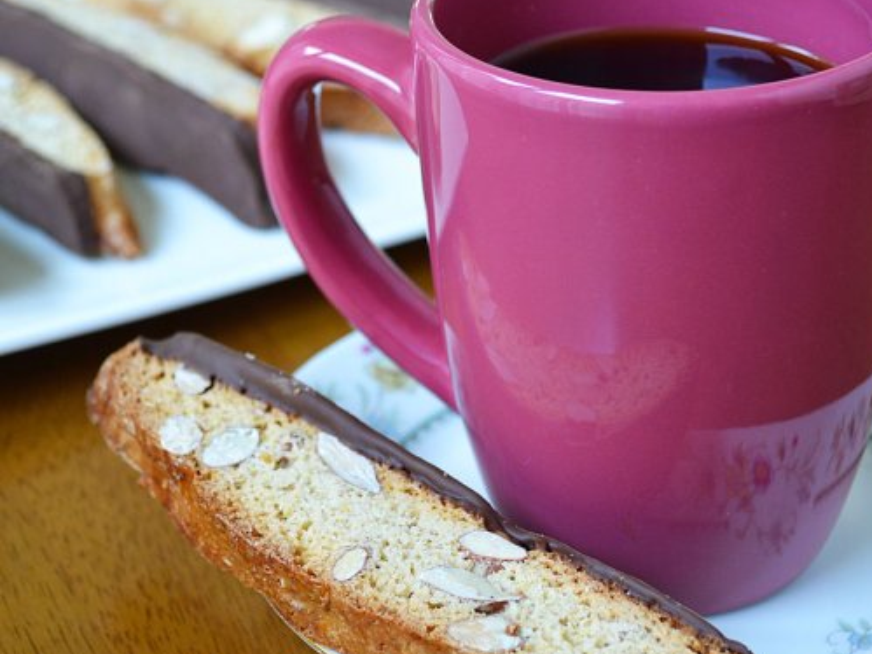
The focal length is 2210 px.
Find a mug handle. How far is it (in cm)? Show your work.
Position in the image: (324, 201)
Endpoints: (310, 27), (449, 404)
Size in the image = √((449 - 310)² + (404 - 27)²) = 402 px
Actual size ≈ 7.6 cm
Distance from the camera = focal length · actual size / size in the image = 2210 · 7.6 / 402 = 41.8 cm
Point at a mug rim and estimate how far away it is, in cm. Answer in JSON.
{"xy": [684, 97], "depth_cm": 33.9}
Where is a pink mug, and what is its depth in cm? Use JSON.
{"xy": [638, 236], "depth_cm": 35.1}
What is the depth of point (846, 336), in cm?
36.9
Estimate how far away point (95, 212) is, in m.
0.530
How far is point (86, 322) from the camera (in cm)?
48.4
